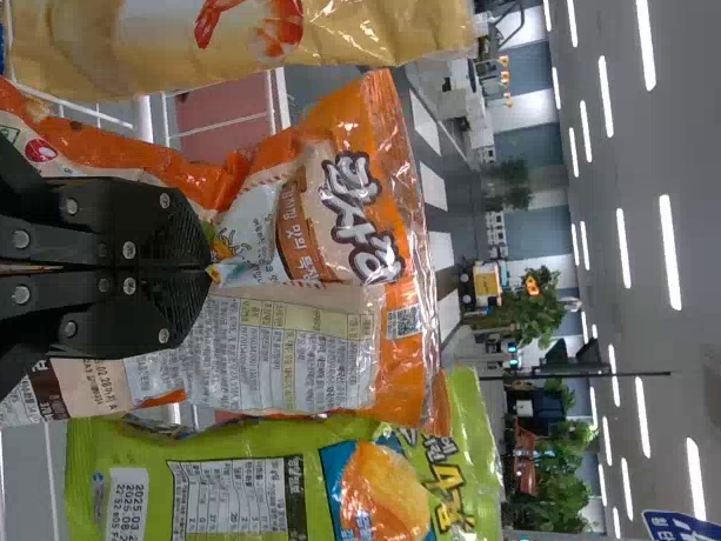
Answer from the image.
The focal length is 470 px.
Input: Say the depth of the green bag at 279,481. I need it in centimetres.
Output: 19.4 cm.
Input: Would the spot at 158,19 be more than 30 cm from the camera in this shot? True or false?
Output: False.
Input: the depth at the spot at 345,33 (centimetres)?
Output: 20.5 cm.
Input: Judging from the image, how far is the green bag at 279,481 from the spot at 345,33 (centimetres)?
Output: 19.7 cm.
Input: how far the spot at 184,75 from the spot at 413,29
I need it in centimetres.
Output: 11.2 cm.
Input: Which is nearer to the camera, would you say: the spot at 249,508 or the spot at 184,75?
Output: The spot at 249,508.
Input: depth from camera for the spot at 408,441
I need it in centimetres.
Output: 21.4 cm.
